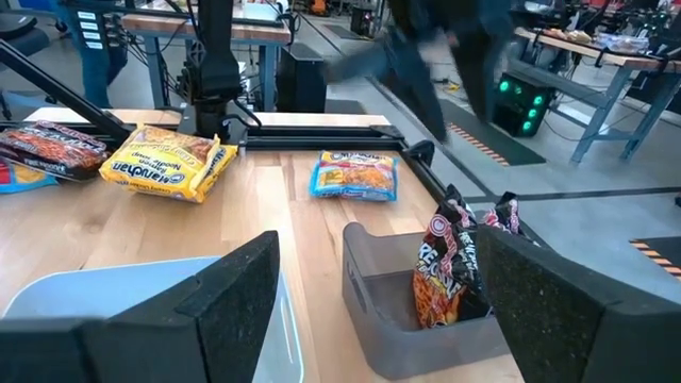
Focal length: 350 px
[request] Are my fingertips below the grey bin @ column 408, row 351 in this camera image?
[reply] no
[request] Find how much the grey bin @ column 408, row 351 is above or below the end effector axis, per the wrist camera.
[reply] 17.0 cm down
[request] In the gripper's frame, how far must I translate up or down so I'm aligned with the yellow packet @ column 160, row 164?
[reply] 7.2 cm down
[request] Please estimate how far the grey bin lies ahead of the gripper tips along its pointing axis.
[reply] 12.4 cm
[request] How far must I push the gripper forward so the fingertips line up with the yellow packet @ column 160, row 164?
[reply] 34.3 cm
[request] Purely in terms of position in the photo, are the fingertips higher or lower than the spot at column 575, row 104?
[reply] lower
